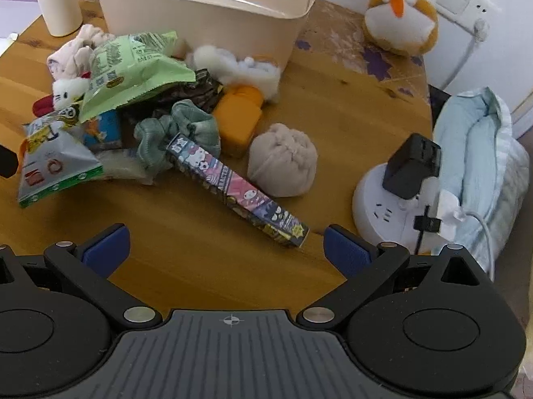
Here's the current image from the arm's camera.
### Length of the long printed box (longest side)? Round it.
Around 16 centimeters

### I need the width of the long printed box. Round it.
Around 3 centimeters

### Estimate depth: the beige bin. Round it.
Around 30 centimeters

